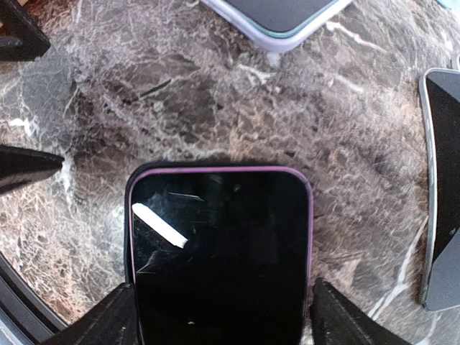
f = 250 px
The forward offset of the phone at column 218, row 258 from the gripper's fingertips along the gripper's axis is 1 cm.
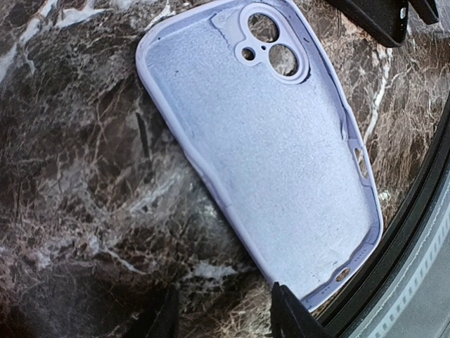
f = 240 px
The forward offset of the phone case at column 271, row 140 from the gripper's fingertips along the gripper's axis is 3 cm.
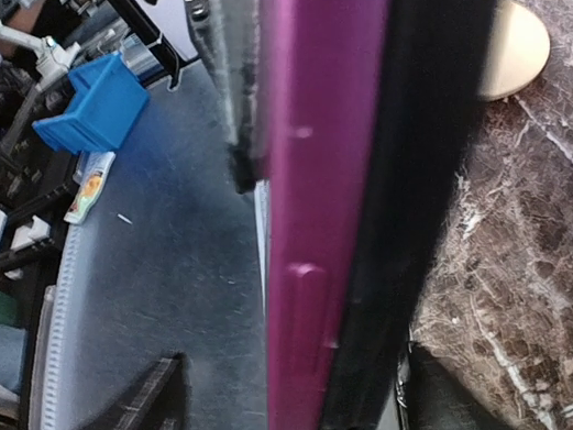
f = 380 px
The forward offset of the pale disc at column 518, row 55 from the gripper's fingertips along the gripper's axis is 34 cm.
